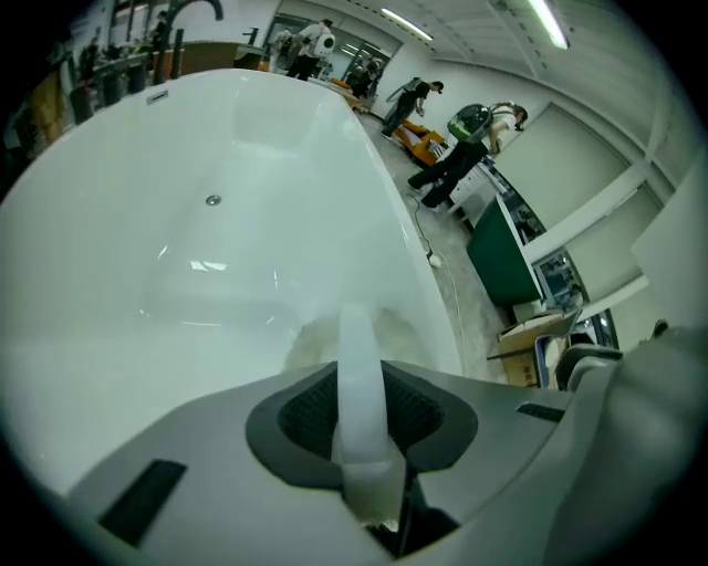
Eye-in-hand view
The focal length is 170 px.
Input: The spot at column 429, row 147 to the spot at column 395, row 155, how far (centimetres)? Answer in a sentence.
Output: The direct distance between the spot at column 429, row 147 and the spot at column 395, row 155 works out to 66.0cm.
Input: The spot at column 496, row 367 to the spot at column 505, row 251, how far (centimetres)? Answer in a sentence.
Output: The direct distance between the spot at column 496, row 367 and the spot at column 505, row 251 works out to 114.4cm.
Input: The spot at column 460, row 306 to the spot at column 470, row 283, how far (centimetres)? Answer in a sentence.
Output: The direct distance between the spot at column 460, row 306 and the spot at column 470, row 283 works out to 42.6cm.
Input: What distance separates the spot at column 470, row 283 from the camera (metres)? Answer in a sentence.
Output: In camera coordinates, the spot at column 470, row 283 has a depth of 1.481m.
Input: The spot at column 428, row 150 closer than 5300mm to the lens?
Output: yep
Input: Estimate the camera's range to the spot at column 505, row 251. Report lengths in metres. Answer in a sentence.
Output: Relative to the camera, the spot at column 505, row 251 sits at a depth of 1.362m.
